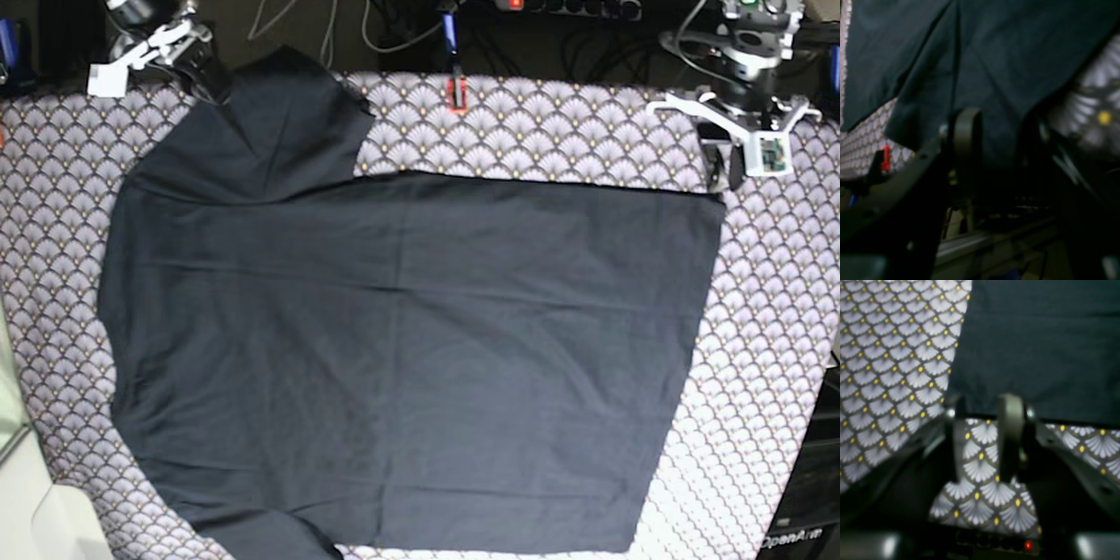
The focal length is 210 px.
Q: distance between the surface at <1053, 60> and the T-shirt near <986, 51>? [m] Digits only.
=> 0.053
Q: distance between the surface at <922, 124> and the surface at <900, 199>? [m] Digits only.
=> 0.146
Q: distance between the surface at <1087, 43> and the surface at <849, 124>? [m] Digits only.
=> 0.491
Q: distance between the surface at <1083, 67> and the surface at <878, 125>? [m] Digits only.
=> 0.311
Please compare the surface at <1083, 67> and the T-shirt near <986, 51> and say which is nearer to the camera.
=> surface at <1083, 67>
